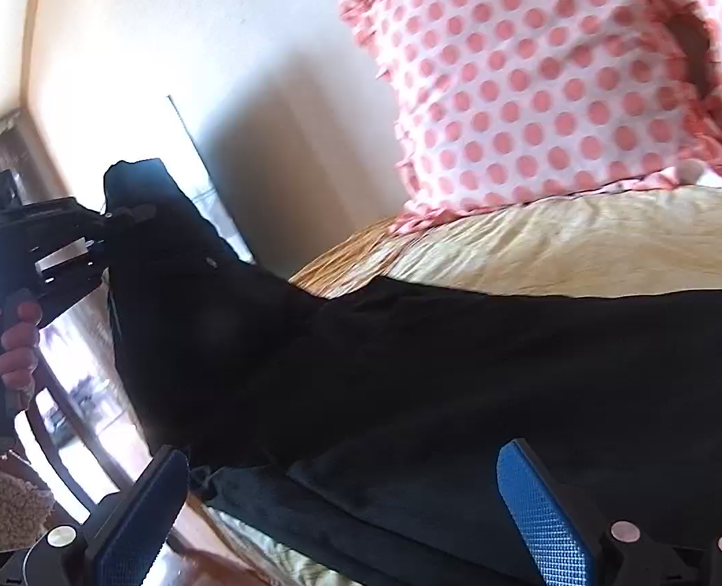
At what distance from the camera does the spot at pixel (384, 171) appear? approx. 84.2 centimeters
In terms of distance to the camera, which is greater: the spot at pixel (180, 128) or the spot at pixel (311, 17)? the spot at pixel (180, 128)
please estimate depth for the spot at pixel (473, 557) approx. 14.3 centimeters
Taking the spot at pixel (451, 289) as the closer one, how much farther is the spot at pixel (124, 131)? approx. 109.4 centimeters
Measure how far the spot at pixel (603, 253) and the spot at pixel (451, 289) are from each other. approx. 14.1 centimeters
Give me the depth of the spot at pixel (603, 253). approx. 32.0 centimeters
